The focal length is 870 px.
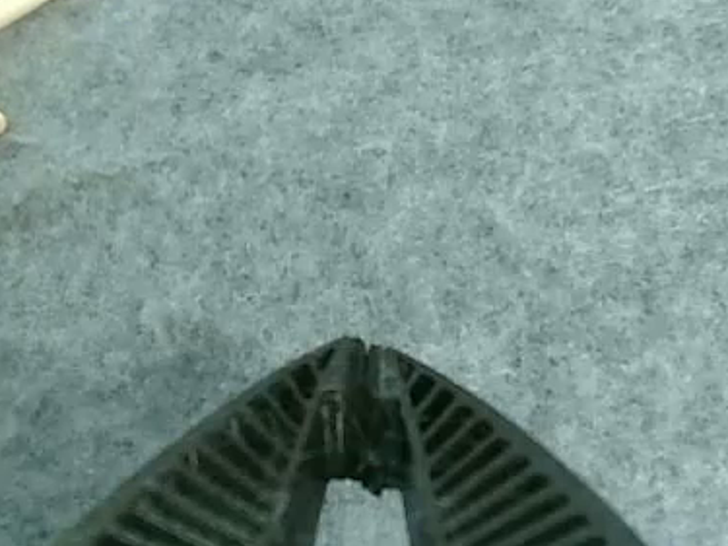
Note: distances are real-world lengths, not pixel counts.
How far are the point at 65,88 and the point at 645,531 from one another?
5.79 inches

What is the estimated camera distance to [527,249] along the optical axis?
16.9 cm

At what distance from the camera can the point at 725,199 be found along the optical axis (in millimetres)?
167

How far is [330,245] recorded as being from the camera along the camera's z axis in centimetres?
17.3

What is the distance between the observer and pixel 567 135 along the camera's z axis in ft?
0.574

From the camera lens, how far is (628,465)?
15.6cm

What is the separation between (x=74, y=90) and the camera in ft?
0.630

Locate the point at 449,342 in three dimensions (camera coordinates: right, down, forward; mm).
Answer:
(16, 13, 165)

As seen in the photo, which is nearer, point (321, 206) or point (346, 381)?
point (346, 381)

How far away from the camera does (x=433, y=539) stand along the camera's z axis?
0.093 meters

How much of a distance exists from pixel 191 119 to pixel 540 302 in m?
0.082

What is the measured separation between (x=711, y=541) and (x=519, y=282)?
2.17 inches

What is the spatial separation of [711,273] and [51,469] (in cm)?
12.7

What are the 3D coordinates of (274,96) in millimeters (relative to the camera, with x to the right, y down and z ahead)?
(-19, -38, 186)

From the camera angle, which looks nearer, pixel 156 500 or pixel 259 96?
pixel 156 500

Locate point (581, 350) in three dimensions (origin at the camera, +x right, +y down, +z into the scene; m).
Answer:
(0.040, 0.014, 0.162)

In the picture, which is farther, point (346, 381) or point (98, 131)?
point (98, 131)

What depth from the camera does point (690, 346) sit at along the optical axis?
0.160 metres

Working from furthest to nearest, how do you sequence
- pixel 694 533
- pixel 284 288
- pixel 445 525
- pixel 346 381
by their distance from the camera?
1. pixel 284 288
2. pixel 694 533
3. pixel 346 381
4. pixel 445 525

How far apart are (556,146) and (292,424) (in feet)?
0.298

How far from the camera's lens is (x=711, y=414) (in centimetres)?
15.6

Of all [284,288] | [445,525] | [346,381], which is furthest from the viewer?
[284,288]
